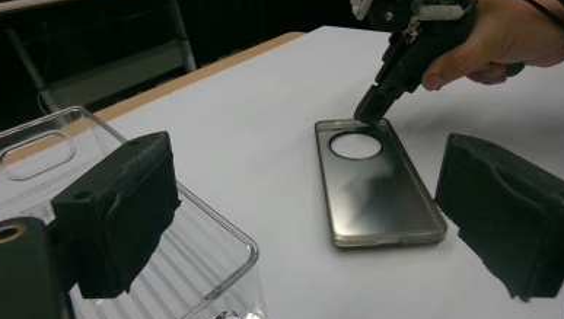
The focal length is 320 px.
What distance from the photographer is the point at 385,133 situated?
33.1 cm

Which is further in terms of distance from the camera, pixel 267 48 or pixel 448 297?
pixel 267 48

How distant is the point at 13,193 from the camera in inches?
10.16

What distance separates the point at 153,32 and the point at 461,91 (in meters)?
2.090

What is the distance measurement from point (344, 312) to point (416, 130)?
0.219 metres

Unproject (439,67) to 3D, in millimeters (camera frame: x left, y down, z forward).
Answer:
(-127, -74, 252)

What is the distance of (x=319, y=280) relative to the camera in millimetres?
205

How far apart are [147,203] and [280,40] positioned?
2.286ft

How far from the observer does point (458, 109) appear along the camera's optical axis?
1.179 feet

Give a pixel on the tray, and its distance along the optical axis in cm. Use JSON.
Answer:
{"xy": [28, 142], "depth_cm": 26.3}

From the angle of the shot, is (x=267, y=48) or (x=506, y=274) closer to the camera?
(x=506, y=274)

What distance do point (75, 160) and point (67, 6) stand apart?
3.066 feet

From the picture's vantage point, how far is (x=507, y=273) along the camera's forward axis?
0.074 metres

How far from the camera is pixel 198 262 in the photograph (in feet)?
0.735

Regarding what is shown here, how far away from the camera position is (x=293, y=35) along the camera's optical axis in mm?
736

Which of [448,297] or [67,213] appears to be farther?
[448,297]

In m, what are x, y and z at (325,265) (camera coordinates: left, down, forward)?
(-0.030, 0.072, 0.214)

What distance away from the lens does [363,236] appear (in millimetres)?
222
